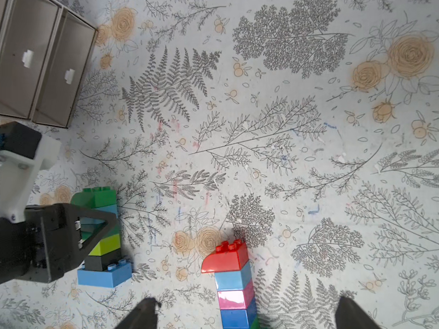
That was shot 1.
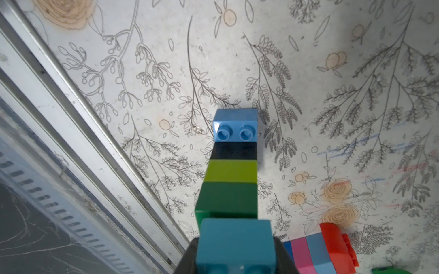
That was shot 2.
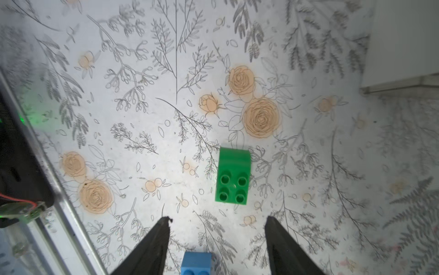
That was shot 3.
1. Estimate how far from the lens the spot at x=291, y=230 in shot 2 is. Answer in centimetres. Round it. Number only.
22
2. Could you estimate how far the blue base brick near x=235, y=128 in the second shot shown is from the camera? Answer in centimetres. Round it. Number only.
13
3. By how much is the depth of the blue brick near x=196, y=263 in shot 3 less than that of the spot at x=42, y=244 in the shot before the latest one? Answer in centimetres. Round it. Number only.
10
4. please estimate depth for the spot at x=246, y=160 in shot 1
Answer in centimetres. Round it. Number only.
28
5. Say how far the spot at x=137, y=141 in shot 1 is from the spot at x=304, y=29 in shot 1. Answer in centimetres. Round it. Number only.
25
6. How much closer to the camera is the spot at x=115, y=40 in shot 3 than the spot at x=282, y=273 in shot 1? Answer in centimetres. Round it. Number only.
11
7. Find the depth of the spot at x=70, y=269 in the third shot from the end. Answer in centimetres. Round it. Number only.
26
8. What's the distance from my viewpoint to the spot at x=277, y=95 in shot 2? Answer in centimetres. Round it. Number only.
14
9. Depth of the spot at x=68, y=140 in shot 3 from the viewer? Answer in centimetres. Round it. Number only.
17
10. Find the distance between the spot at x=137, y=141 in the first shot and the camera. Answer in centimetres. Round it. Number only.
35
